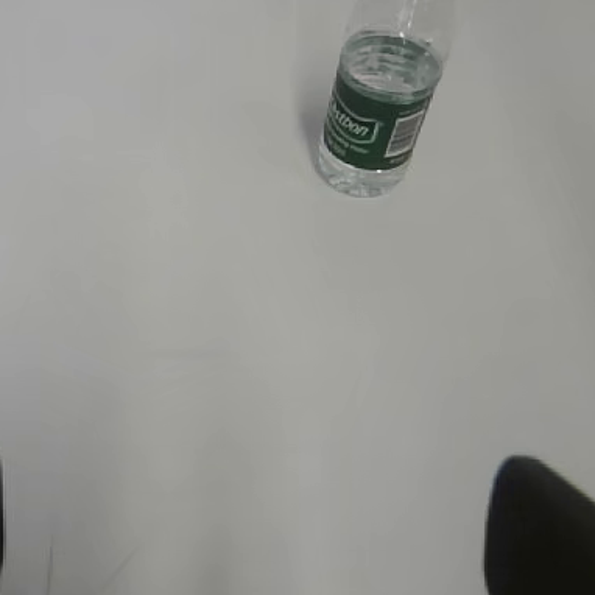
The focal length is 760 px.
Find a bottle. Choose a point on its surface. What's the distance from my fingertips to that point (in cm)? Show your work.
Where the fingertips would meet: pixel (254, 485), depth ≈ 12.0 cm
Bottle: pixel (401, 30), depth ≈ 40.5 cm
Forward = object depth - fingertip depth = 40.5 - 12.0 = 28.5 cm
Right of the fingertips ≈ 8.2 cm
Down from the fingertips ≈ -16.5 cm
Straight-line distance = √(forward² + right² + down²) = √(28.5² + 8.2² + (-16.5)²) = 33.9 cm
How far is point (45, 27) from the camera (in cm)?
56.6
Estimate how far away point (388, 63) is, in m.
0.412
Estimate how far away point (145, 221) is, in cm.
45.1
